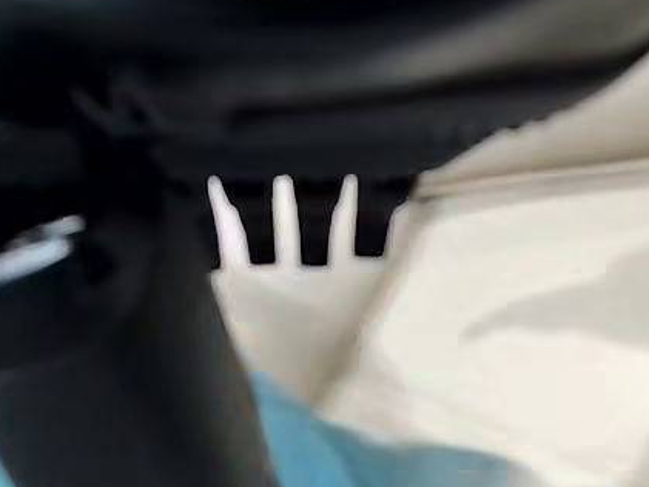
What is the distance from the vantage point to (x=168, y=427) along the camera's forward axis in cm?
6.9

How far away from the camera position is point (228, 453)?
0.260ft

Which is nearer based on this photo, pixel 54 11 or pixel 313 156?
pixel 54 11

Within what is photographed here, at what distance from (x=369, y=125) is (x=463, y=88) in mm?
12

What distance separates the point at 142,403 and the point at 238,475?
0.027 meters

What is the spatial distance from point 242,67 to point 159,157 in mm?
20

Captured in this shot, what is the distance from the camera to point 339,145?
2.59 inches

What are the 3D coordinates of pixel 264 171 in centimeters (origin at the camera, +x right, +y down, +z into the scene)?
(-0.9, -1.1, 7.0)

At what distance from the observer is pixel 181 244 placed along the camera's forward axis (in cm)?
6.8

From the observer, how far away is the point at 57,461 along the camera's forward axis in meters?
0.065

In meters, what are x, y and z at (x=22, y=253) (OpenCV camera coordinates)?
(-0.037, 0.001, 0.056)

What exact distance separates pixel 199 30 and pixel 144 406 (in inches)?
1.99

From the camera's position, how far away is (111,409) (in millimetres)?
64

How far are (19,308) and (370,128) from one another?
0.050 meters

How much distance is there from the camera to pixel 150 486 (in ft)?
0.234

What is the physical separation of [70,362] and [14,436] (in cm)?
1.5

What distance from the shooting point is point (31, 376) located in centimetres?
5.9

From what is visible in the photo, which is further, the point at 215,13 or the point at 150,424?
the point at 150,424

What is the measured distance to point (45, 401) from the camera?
0.060m

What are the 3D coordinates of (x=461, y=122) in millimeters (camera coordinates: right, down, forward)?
(18, -16, 63)
